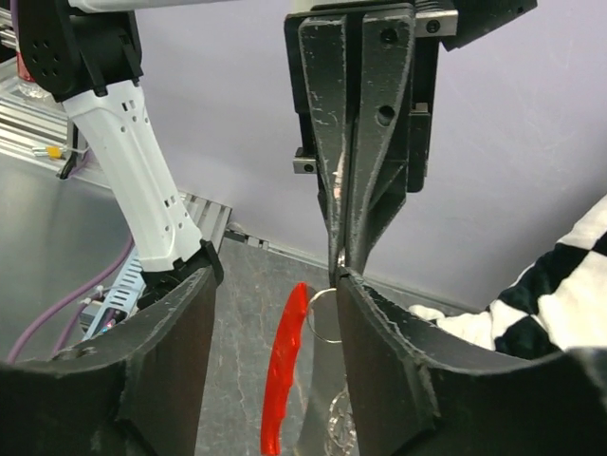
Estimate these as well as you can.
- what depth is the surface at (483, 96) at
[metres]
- 0.656 m
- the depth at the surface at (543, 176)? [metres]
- 0.737 m
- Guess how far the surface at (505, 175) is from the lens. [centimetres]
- 73.8 cm
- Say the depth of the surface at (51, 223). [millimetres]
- 600 mm
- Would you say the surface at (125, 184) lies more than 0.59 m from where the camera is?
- no
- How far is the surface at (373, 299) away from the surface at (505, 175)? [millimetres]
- 719 mm
